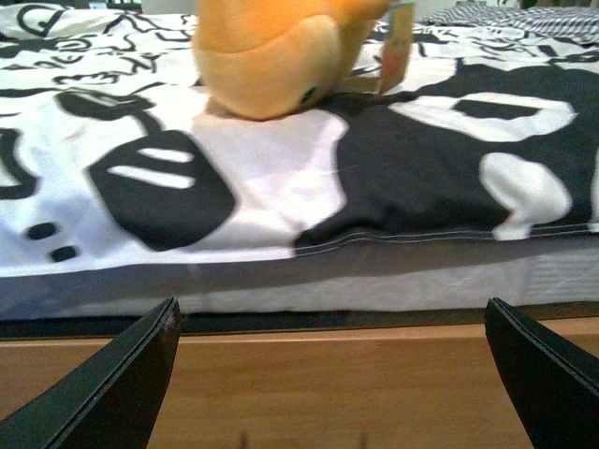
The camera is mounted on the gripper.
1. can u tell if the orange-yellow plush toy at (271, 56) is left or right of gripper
left
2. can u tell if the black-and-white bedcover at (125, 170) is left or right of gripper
left
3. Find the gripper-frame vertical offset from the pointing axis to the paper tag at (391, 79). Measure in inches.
up: 0.9 inches
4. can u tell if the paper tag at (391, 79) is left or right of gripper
right
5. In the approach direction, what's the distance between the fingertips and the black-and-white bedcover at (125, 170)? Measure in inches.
roughly 4.8 inches
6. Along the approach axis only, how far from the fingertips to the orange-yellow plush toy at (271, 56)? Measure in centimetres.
roughly 17.8 centimetres
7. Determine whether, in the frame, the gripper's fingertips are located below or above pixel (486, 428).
above
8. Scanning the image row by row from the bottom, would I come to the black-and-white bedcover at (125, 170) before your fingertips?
no
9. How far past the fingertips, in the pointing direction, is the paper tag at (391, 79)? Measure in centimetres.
roughly 25.1 centimetres
